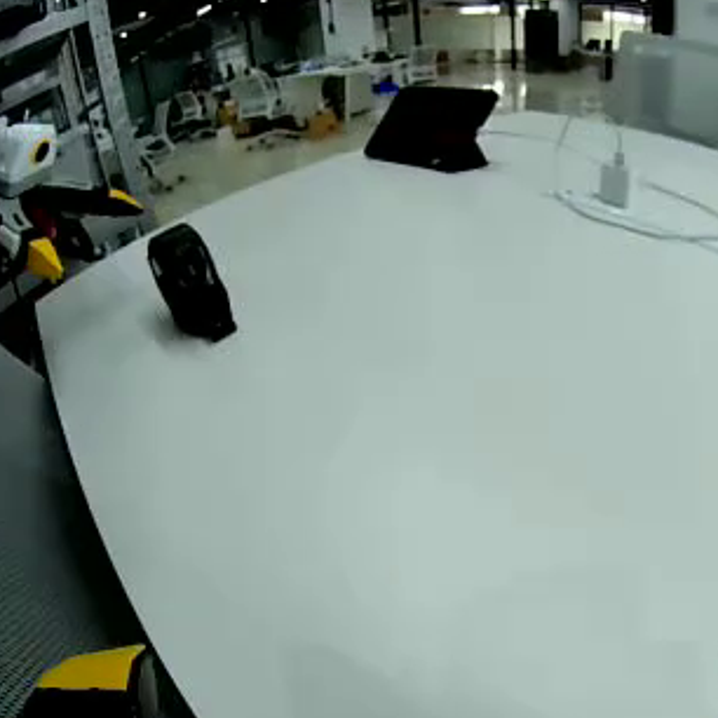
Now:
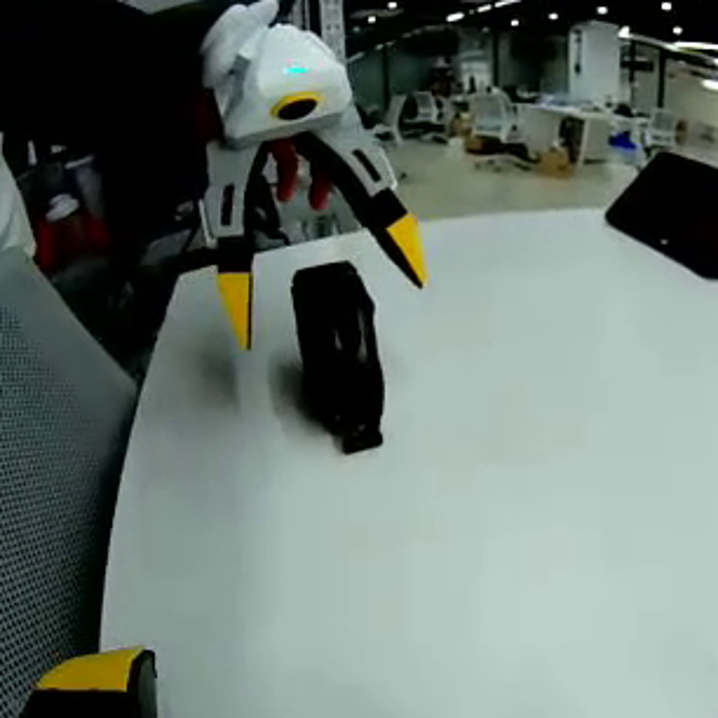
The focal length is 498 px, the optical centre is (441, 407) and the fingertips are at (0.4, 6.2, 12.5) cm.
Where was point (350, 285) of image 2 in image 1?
[189, 234]
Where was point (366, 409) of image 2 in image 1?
[220, 312]
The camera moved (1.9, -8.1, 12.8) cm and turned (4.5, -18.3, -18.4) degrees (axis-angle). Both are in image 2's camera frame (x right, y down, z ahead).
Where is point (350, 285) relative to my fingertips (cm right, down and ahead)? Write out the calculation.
Match in image 1: (189, 234)
Lens distortion: too large to triangulate
Depth by eye ≈ 30.1 cm
Right of the camera ≈ -5.7 cm
Down from the camera ≈ -7.7 cm
From the fingertips = (right, down, depth) − fingertips = (-5.7, -7.7, 30.1) − (0.4, 6.2, 12.5) = (-6.1, -13.9, 17.6) cm
Is that point where the fingertips would close? no
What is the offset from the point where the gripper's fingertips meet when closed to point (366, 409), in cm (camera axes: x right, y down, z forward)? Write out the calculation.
Match in image 1: (220, 312)
Lens distortion: too large to triangulate
Depth by eye ≈ 29.7 cm
Right of the camera = (x − centre x) × depth ÷ focal length = (366 − 441) × 29.7 ÷ 498 = -4.5 cm
Down from the camera = (y − centre y) × depth ÷ focal length = (409 − 407) × 29.7 ÷ 498 = 0.1 cm
From the fingertips = (right, down, depth) − fingertips = (-4.5, 0.1, 29.7) − (0.4, 6.2, 12.5) = (-4.9, -6.1, 17.2) cm
Is that point where the fingertips would close? no
